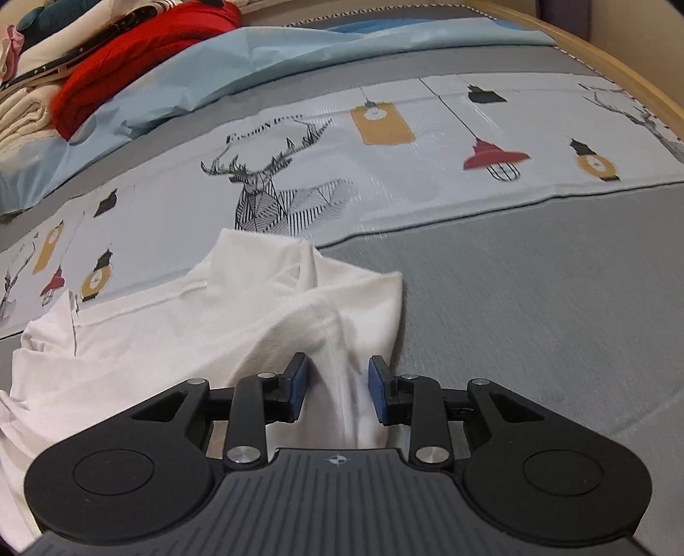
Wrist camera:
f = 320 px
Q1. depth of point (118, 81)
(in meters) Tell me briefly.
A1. Depth: 0.524 m.

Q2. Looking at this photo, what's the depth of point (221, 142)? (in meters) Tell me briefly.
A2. 0.419 m from the camera.

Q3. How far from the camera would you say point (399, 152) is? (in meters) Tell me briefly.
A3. Close to 0.311 m.

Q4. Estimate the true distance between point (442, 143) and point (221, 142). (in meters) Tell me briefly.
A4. Close to 0.312 m.

